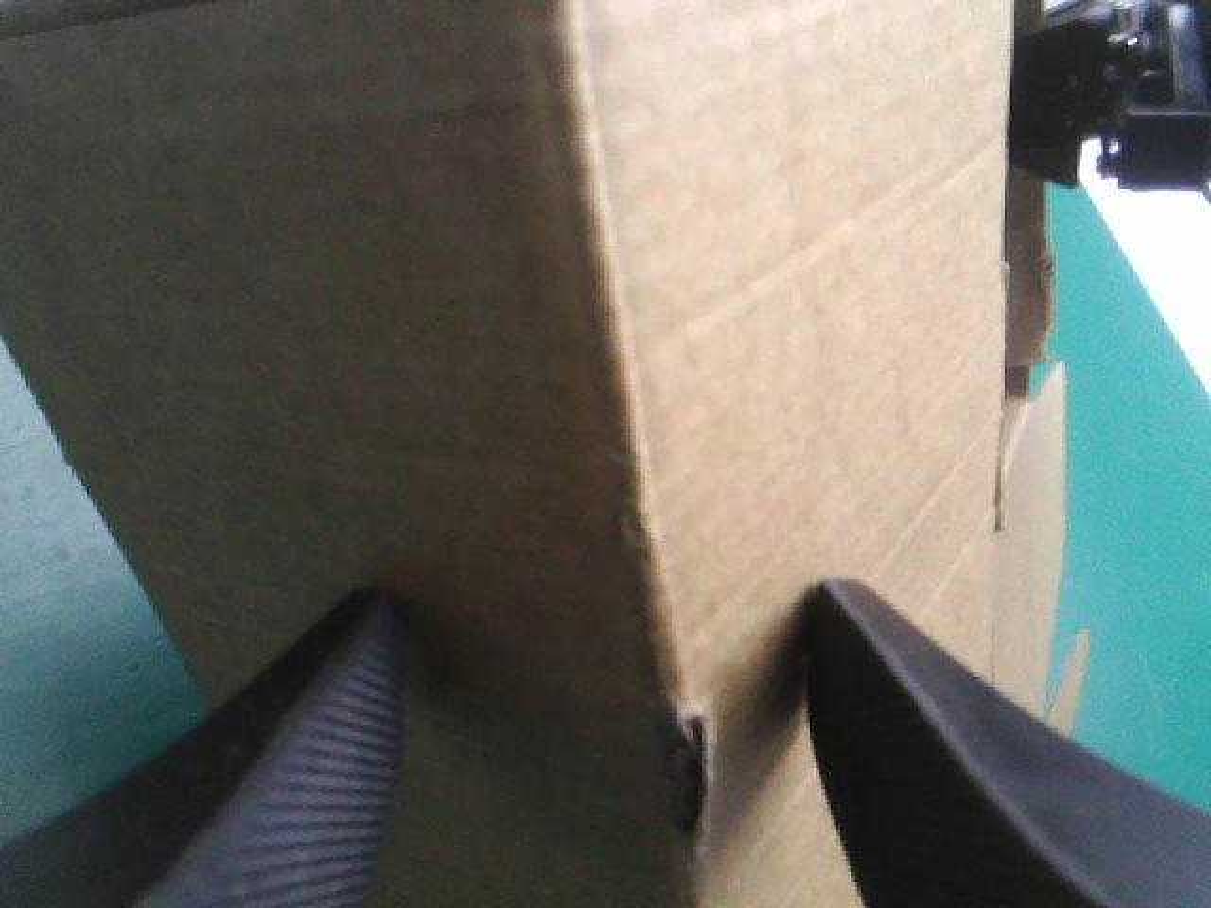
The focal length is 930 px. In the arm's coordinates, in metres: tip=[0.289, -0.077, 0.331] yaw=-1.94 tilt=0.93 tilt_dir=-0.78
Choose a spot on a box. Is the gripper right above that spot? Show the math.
Box: at (795, 284)
Spot straight below the gripper: (610, 652)
Error right in the image ≈ 0.003 m
Error up in the image ≈ 0.033 m
Image right, in the arm's axes = (cos(yaw), sin(yaw)) = (cos(-1.94), sin(-1.94)) = (-0.361, -0.933)
Image up, in the arm's axes = (-sin(yaw), cos(yaw)) = (0.933, -0.361)
Move = error right · image right + error up · image up = 0.003 · (-0.361, -0.933) + 0.033 · (0.933, -0.361) = (0.030, -0.015) m
Target = tip + move = (0.289, -0.077) + (0.030, -0.015) = (0.319, -0.092) m
Distance to move = √(0.030² + (-0.015)²) = 0.034 m
Lined up (within 0.02 m)? 0.034 ≥ 0.02, so no
